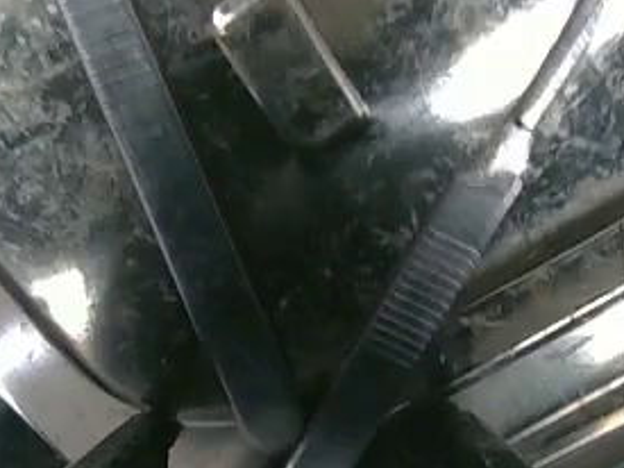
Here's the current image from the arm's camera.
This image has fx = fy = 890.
(1) Between point column 511, row 346 and the spot at column 132, row 101, what's the distance, in mm?
Solution: 71 mm
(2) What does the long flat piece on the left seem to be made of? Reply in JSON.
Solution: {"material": "metal"}
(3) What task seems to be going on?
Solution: Handling or sorting small tools
(4) Depth to the spot at column 132, row 101, please. In mm, please.
Solution: 136 mm
(5) Quick one: depth of point column 26, row 373, in mm?
Solution: 148 mm
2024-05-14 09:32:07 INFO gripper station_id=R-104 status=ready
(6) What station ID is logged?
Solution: The logged station ID is R-104.
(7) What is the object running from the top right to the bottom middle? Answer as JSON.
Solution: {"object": "slim tool with a ridged grip"}
(8) Please report the distance between the lens and the ribbed slim handle at column 407, row 319. In mm, please.
Solution: 142 mm
